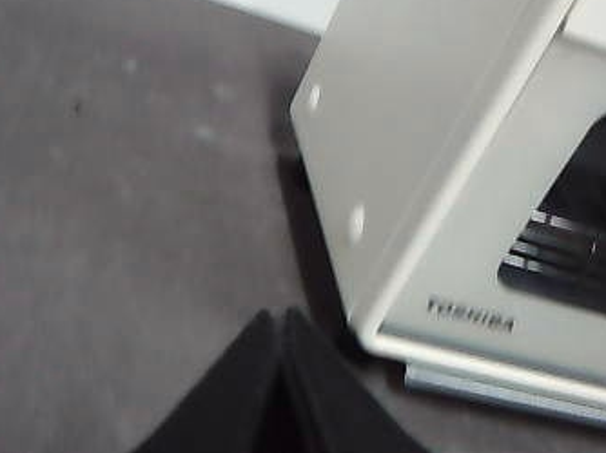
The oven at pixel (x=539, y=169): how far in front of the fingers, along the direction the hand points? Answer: Estimated 17.4 cm.
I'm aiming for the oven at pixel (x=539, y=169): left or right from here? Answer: Right, that's it.
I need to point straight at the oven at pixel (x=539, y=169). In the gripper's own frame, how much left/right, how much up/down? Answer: Move 9.4 cm right and 4.8 cm down.
